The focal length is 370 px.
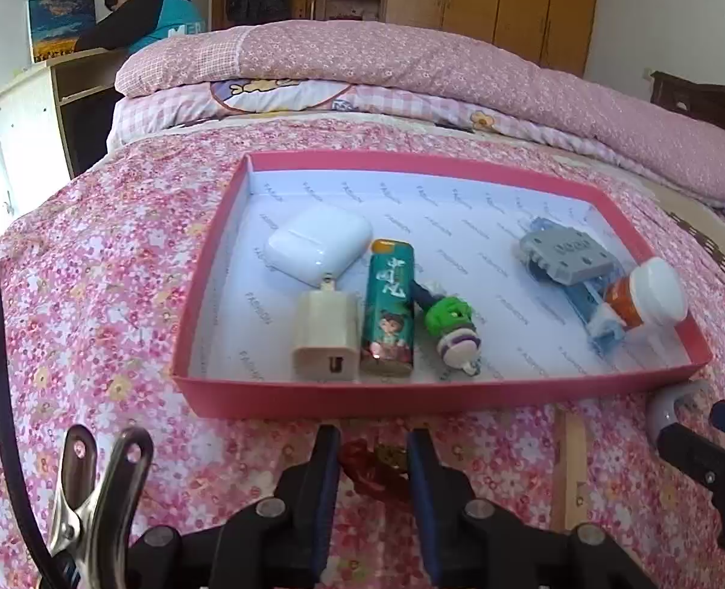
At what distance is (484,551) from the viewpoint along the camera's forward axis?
0.059 metres

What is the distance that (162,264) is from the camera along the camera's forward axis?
195 millimetres

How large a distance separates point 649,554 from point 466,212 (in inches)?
9.44

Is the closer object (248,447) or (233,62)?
(248,447)

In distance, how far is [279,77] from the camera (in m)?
0.612

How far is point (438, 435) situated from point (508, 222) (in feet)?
0.566

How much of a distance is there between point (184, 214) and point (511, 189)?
0.236m

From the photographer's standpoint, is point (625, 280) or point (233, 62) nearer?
point (625, 280)

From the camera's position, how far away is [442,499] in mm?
79

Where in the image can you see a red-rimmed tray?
[433,398]

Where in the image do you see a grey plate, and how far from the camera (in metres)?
(566, 249), 0.198 metres

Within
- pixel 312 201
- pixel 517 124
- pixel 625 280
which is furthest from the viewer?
pixel 517 124

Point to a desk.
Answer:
[48,105]

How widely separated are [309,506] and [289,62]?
71.0 cm

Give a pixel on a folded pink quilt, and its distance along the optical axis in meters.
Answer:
(444, 69), 0.603 meters

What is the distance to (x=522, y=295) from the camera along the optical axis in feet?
0.653

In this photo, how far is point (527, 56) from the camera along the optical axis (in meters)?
2.211

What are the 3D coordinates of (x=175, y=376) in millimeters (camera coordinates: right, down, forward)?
(-64, 26, 112)

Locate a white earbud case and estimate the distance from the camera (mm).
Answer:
[318,239], 181 mm

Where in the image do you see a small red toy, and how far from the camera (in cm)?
[369,465], 10.7 cm

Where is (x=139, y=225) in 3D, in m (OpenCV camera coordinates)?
(-0.139, -0.047, 0.201)

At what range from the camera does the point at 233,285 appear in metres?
0.184

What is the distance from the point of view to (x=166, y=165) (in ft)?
1.110
